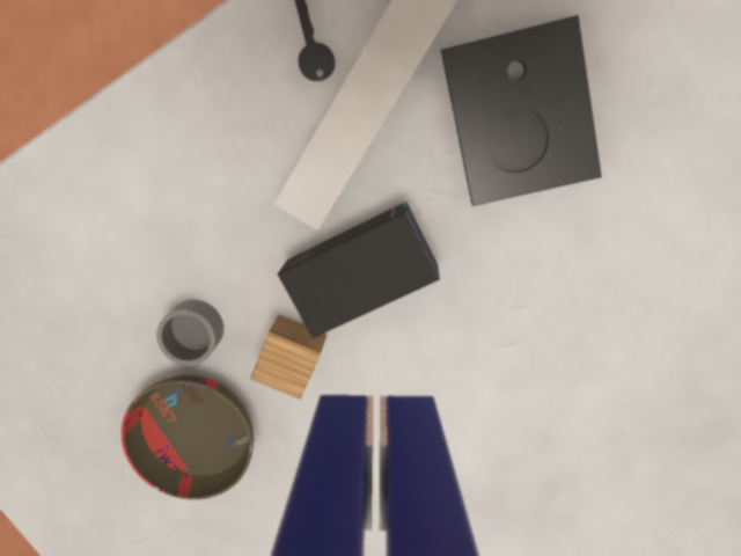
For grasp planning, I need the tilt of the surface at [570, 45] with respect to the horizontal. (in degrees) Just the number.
0

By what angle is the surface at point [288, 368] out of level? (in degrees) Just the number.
0

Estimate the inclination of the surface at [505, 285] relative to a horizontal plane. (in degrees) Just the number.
0

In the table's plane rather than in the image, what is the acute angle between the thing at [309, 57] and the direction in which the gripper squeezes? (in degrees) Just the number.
67

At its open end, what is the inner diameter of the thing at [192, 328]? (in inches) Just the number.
1.1

